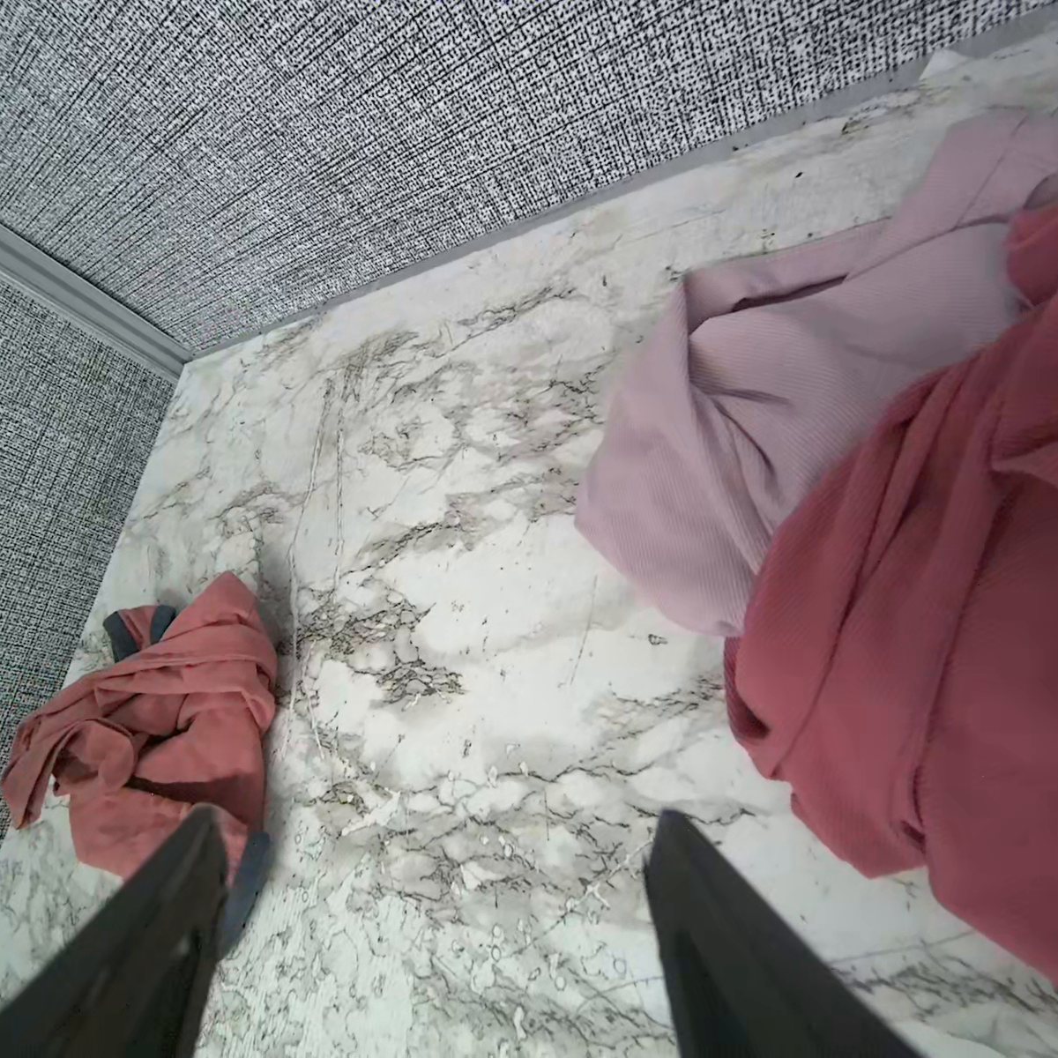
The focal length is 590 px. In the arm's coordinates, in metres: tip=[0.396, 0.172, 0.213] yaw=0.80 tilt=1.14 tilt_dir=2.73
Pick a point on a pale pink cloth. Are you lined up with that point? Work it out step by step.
Pale pink cloth: at (791, 339)
Going straight down, the gripper lands at: (743, 872)
Offset right in the image ~ 0.079 m
Offset up in the image ~ 0.174 m
Image right, in the arm's axes = (cos(yaw), sin(yaw)) = (cos(0.80), sin(0.80)) = (0.697, 0.717)
Image up, in the arm's axes = (-sin(yaw), cos(yaw)) = (-0.717, 0.697)
Move = offset right * image right + offset up * image up = 0.079 * (0.697, 0.717) + 0.174 * (-0.717, 0.697) = (-0.070, 0.178) m
Goal = tip + move = (0.396, 0.172) + (-0.070, 0.178) = (0.326, 0.350) m
Length of the move = sqrt((-0.070)**2 + 0.178**2) = 0.191 m
Lined up (within 0.02 m)? 0.191 >= 0.02, so no
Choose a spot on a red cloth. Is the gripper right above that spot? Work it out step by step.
Red cloth: at (150, 736)
Going straight down, the gripper lands at: (743, 872)
Offset right in the image ~ -0.370 m
Offset up in the image ~ 0.088 m
Image right, in the arm's axes = (cos(yaw), sin(yaw)) = (cos(0.80), sin(0.80)) = (0.697, 0.717)
Image up, in the arm's axes = (-sin(yaw), cos(yaw)) = (-0.717, 0.697)
Move = offset right * image right + offset up * image up = -0.370 * (0.697, 0.717) + 0.088 * (-0.717, 0.697) = (-0.321, -0.204) m
Goal = tip + move = (0.396, 0.172) + (-0.321, -0.204) = (0.075, -0.032) m
Length of the move = sqrt((-0.321)**2 + (-0.204)**2) = 0.380 m
Lined up (within 0.02 m)? 0.380 >= 0.02, so no
